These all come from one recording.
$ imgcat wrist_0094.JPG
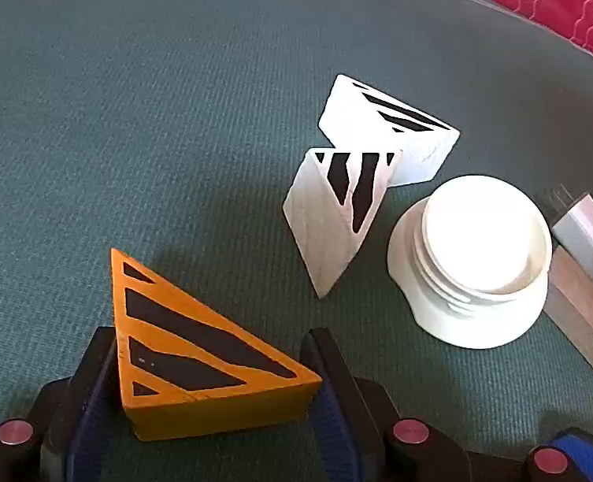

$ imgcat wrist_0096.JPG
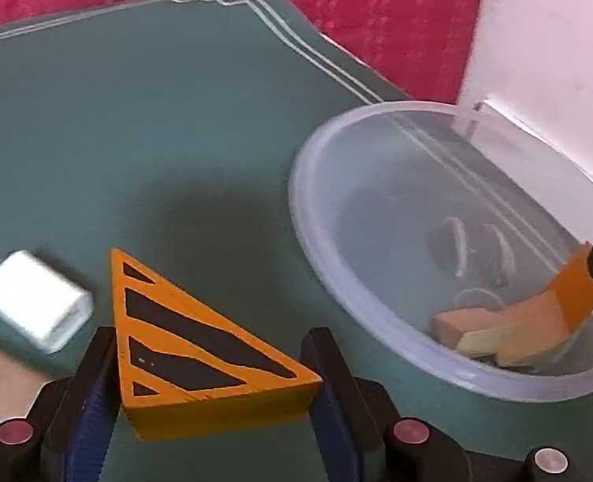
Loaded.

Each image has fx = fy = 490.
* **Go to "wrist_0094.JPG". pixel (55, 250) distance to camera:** 5.6 in
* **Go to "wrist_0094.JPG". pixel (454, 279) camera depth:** 6.0 in
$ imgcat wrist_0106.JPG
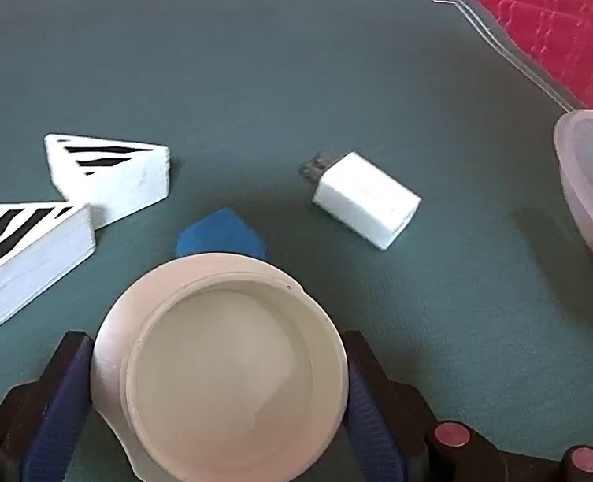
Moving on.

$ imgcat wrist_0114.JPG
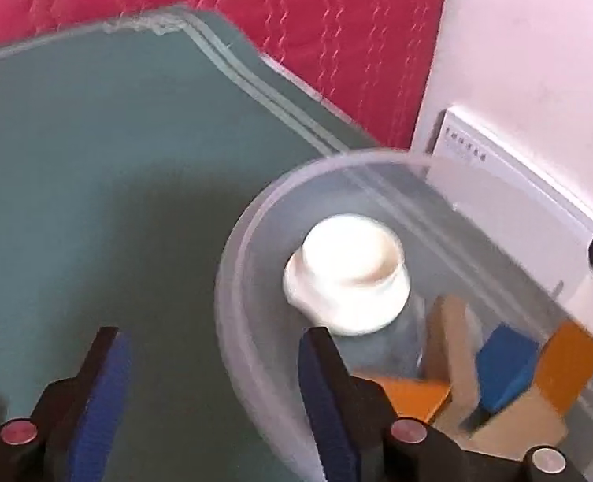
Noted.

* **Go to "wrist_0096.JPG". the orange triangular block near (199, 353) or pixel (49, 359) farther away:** pixel (49, 359)
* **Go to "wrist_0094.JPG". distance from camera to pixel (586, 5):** 19.8 in
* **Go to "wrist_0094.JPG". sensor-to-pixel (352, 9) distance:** 13.1 in
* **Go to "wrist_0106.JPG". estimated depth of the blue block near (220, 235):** 7.7 in
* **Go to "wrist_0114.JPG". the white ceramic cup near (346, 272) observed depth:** 9.2 in
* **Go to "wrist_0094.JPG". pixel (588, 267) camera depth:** 8.4 in
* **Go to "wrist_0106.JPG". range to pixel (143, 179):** 8.2 in
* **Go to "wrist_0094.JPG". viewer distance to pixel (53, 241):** 5.6 in
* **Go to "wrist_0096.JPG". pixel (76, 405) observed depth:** 3.3 in
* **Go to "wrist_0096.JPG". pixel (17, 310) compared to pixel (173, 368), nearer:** pixel (173, 368)
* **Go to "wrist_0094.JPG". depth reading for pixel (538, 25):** 20.1 in
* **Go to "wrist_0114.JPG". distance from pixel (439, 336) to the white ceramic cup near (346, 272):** 2.1 in
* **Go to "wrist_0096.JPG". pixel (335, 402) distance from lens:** 3.7 in
